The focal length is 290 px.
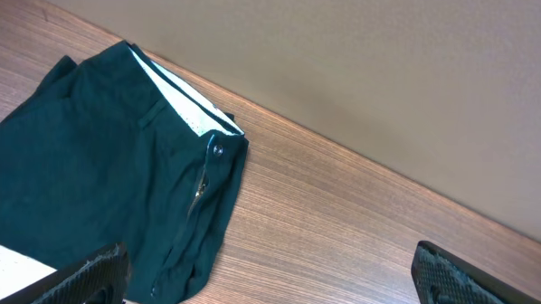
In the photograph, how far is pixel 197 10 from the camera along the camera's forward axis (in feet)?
1.194

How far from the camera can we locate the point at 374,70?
36.2cm

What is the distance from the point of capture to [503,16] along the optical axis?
0.265 metres

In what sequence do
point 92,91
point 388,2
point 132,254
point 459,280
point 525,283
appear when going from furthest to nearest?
point 525,283 > point 92,91 > point 132,254 > point 388,2 > point 459,280

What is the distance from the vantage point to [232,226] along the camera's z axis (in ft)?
1.328

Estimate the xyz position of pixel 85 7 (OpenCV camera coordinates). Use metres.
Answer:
(-0.264, -0.206, 0.418)

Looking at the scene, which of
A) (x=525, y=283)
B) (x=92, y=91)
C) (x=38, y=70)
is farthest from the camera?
(x=525, y=283)

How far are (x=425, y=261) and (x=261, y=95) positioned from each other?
1.344 feet

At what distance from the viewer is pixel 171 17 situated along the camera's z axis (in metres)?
0.387

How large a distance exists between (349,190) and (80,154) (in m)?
0.393

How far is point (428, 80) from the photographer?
0.350 meters

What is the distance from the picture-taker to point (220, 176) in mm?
370

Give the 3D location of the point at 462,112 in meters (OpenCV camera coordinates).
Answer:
(0.252, -0.051, 0.378)

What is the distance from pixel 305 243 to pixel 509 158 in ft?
1.077

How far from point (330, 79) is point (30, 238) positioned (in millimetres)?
388

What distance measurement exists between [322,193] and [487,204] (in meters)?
0.347

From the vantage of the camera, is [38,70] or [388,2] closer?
[388,2]

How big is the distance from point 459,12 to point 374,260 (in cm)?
35.6

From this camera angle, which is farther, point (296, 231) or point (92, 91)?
point (296, 231)

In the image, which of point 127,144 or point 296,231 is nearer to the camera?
point 127,144

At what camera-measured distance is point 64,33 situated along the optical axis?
1.434ft

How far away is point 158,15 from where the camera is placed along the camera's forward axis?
391 mm

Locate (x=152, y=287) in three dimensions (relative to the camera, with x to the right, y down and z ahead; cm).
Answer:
(-12.6, 14.4, 31.3)
